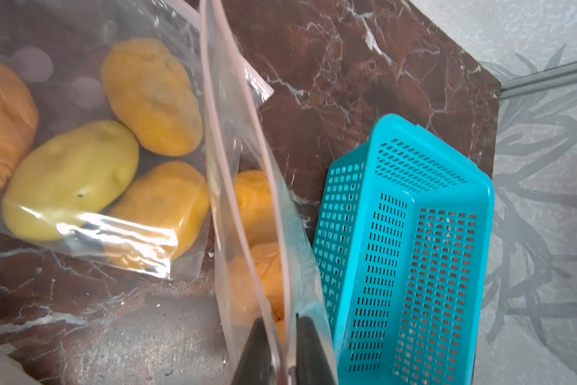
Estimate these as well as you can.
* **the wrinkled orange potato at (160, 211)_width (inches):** 2.5
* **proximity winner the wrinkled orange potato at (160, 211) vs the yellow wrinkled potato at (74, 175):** yellow wrinkled potato
